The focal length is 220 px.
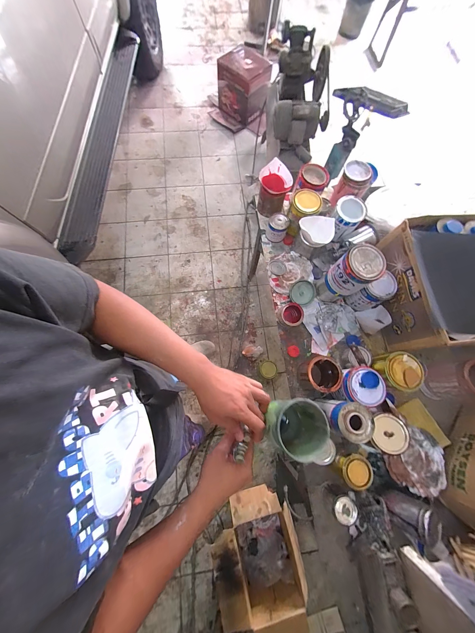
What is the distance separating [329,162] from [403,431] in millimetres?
1134

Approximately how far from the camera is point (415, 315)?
642mm

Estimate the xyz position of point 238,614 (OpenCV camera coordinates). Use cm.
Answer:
(0.3, 115.7, 86.4)

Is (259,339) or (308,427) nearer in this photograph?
(308,427)

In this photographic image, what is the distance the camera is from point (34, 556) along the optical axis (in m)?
0.172

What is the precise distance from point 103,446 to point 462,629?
143.3cm

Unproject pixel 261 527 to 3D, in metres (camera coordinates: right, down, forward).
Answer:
(0.119, 1.060, 1.117)

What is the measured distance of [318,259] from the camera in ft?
2.747

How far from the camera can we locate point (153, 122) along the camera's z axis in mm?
1935

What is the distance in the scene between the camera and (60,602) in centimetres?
18.0

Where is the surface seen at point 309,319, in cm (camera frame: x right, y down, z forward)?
(25.0, 0.9, 76.8)

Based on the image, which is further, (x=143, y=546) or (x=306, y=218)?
(x=306, y=218)

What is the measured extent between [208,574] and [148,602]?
4.002 ft

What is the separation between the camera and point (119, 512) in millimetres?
247

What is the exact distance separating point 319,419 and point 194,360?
22.4cm

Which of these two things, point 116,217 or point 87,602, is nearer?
point 87,602

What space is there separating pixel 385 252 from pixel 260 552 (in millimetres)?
1428

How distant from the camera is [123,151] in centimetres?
182.2

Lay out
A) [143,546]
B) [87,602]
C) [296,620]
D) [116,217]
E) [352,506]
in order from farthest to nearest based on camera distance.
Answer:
[116,217], [296,620], [352,506], [143,546], [87,602]

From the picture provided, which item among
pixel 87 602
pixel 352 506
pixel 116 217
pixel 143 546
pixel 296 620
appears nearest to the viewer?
pixel 87 602

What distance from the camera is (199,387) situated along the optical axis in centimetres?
35.9

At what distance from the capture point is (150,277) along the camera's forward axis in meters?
1.538

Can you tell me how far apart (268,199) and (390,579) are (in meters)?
1.706
